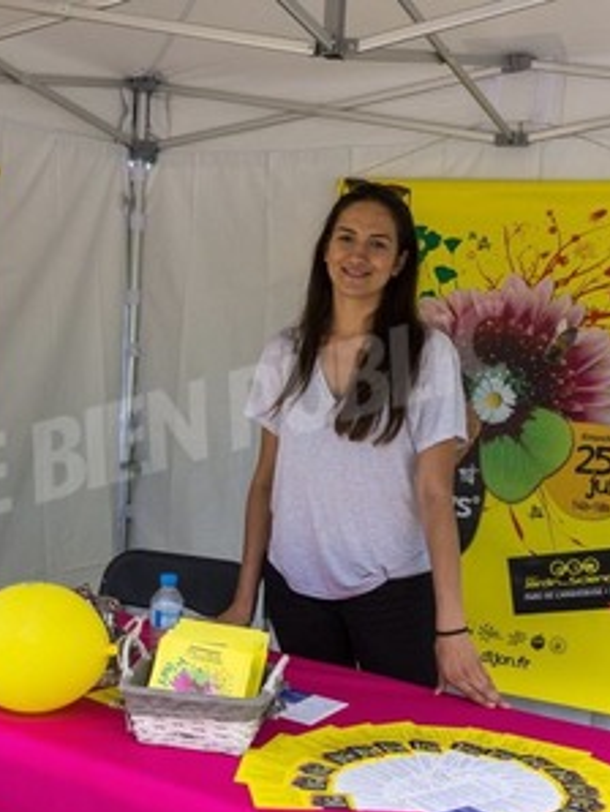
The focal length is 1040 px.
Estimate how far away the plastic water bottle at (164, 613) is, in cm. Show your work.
Edge pixels: (174, 572), (154, 646)
Real size ≈ 13.0 cm
Size in pixels = sqrt((174 - 154)^2 + (646 - 572)^2) = 77 px
Distance = focal length * real size / size in pixels = 1040 * 13.0 / 77 = 175.6 cm
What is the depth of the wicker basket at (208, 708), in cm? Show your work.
Edge pixels: (118, 690), (281, 690)
Real size ≈ 20.3 cm
Size in pixels = 281 - 118 = 163 px
Distance = focal length * real size / size in pixels = 1040 * 20.3 / 163 = 129.5 cm
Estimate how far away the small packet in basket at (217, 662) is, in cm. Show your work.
Edge pixels: (156, 650), (267, 667)
Real size ≈ 14.6 cm
Size in pixels = sqrt((267 - 156)^2 + (667 - 650)^2) = 112 px
Distance = focal length * real size / size in pixels = 1040 * 14.6 / 112 = 135.6 cm
